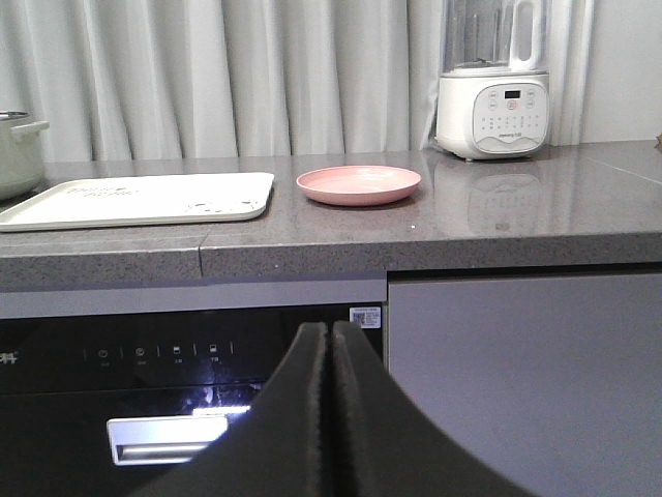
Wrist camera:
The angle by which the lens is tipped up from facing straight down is 69 degrees.
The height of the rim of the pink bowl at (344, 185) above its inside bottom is 2.3 cm.
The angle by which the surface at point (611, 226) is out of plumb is 90 degrees.
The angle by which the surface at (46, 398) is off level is 86 degrees.
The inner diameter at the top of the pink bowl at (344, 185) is 18.2 cm.
